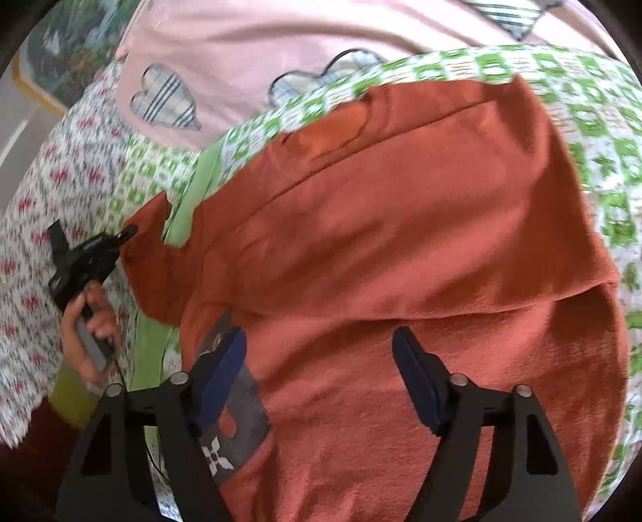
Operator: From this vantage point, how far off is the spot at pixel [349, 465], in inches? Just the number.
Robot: 5.7
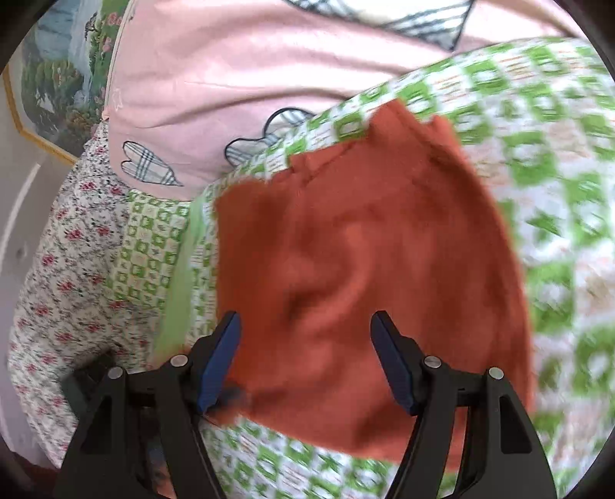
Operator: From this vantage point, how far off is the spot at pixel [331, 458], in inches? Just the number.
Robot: 6.1
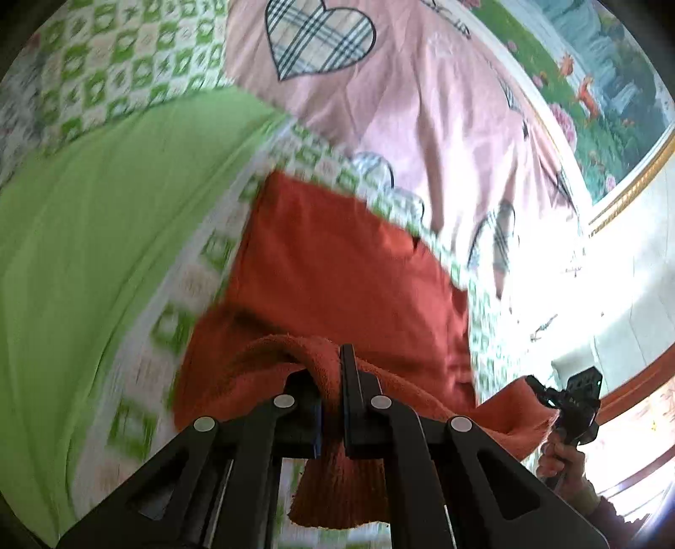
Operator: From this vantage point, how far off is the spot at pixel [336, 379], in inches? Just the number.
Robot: 3.6
